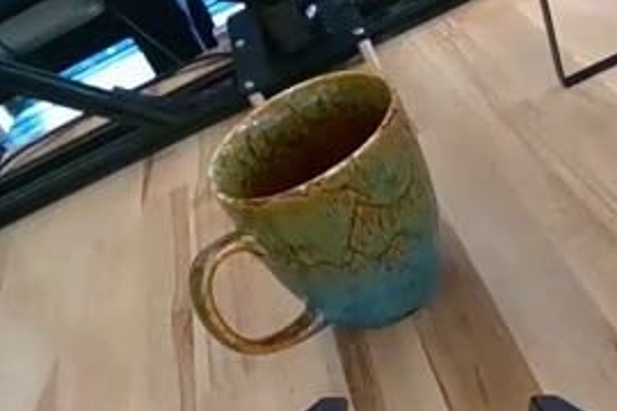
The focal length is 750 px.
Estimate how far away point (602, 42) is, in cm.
53.6
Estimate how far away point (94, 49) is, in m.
0.962
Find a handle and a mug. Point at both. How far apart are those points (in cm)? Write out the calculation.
Handle: pixel (234, 243), depth ≈ 34.1 cm
Mug: pixel (314, 229), depth ≈ 33.7 cm
Gap in the image plane ≈ 3.8 cm
Depth gap = 34.1 - 33.7 = 0.4 cm
Distance = √(gap in the image plane² + depth gap²) = √(3.8² + 0.4²) = 3.8 cm
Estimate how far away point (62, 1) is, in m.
0.980
